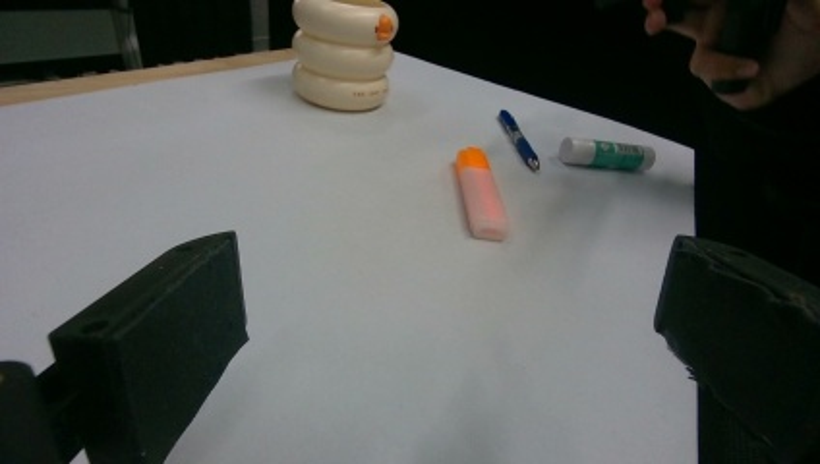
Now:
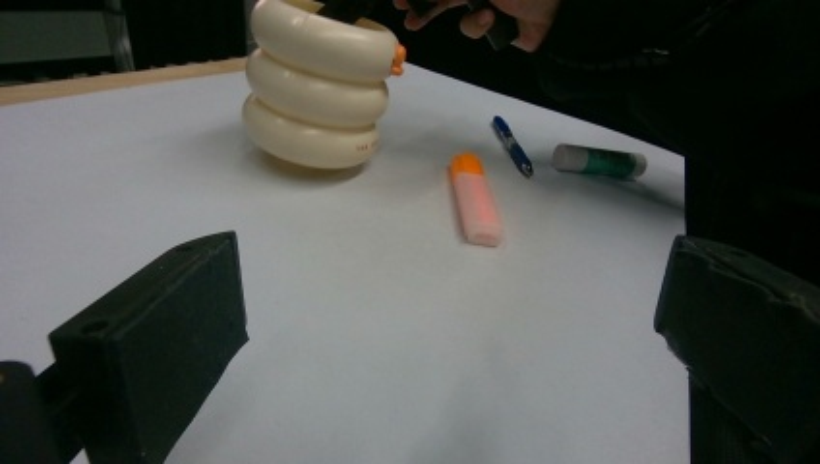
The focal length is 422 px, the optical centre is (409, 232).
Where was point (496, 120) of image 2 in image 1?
[502, 114]
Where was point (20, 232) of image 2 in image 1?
[29, 230]
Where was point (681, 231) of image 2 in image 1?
[689, 228]
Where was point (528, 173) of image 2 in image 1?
[535, 167]
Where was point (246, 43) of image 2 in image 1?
[253, 39]
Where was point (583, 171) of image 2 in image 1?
[590, 164]
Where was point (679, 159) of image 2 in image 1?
[689, 152]
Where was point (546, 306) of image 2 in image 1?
[552, 302]
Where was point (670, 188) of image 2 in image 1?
[679, 182]
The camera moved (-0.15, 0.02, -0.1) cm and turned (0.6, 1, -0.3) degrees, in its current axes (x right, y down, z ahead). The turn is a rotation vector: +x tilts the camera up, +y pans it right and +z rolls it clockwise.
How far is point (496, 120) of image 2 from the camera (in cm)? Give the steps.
In image 1: (502, 114)
Lens distortion: small
Corrected for the turn = (502, 114) rotated by (-0.6, -1, 0.3) degrees = (495, 120)
Shift in x = 495 - 496 = -1 px, too small to triangulate
Depth ≈ 49.4 cm
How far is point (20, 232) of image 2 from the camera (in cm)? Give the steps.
In image 1: (29, 230)
Lens distortion: small
Corrected for the turn = (29, 230) rotated by (-0.6, -1, 0.3) degrees = (15, 232)
Shift in x = 15 - 20 = -5 px, too small to triangulate
Depth ≈ 21.8 cm
